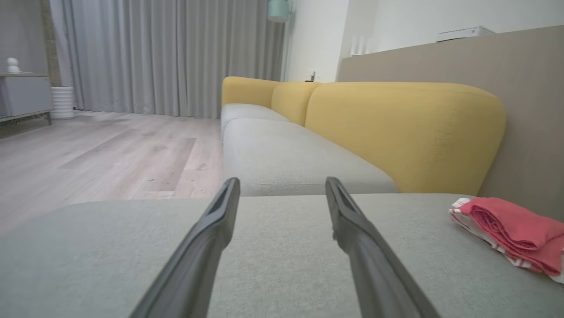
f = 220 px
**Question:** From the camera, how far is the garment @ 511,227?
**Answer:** Around 0.313 m.

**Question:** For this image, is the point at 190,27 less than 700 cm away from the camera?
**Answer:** Yes

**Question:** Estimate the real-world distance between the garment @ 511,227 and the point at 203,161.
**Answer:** About 1.613 m, straight-line.

